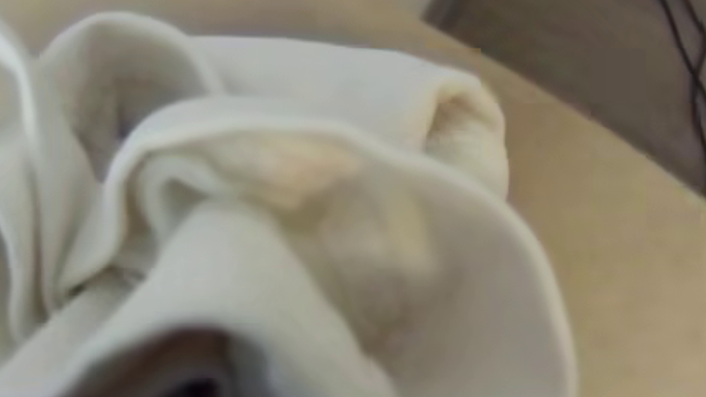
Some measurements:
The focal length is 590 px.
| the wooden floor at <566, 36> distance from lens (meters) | 1.050 |
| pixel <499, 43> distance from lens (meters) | 1.071 |
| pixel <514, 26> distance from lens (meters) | 1.071 |
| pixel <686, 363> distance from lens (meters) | 0.116 |
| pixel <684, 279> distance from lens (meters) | 0.120 |
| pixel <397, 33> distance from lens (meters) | 0.144 |
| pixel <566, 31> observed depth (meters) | 1.052 |
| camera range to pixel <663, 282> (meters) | 0.121 |
